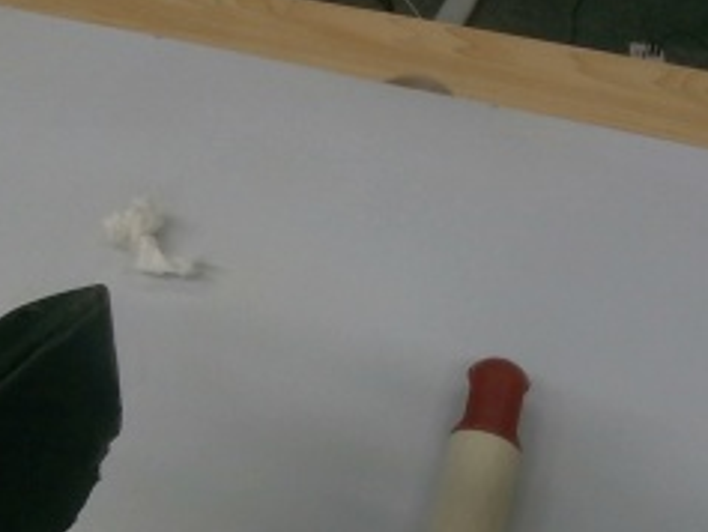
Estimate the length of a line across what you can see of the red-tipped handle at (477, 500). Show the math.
Physical span: about 2.2 cm
Edges: (441, 492), (511, 509)
Span in pixels = sqrt((511 - 441)^2 + (509 - 492)^2) = 72 px
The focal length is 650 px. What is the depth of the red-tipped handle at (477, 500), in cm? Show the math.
Depth = focal length * physical span / span in pixels = 650 * 2.2 / 72 = 19.9 cm
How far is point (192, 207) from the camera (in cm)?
29.5
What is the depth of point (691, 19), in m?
1.536
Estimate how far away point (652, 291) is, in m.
0.264
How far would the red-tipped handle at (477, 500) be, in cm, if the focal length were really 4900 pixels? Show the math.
Depth = focal length * physical span / span in pixels = 4900 * 2.2 / 72 = 149.7 cm
